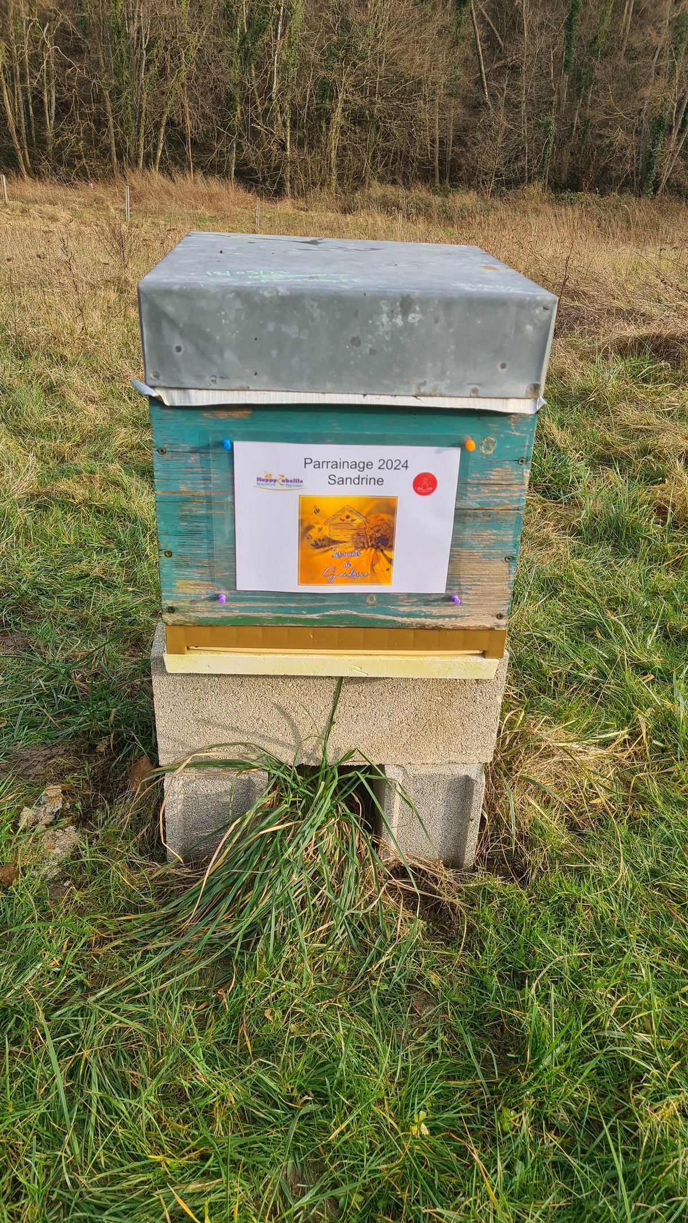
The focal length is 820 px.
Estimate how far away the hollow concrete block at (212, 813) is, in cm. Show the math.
Endpoints: (164, 782), (267, 782)
Real size ≈ 30.3 cm
Size in the image = 267 - 164 = 103 px
Distance from the camera = focal length · real size / size in the image = 820 · 30.3 / 103 = 241.2 cm
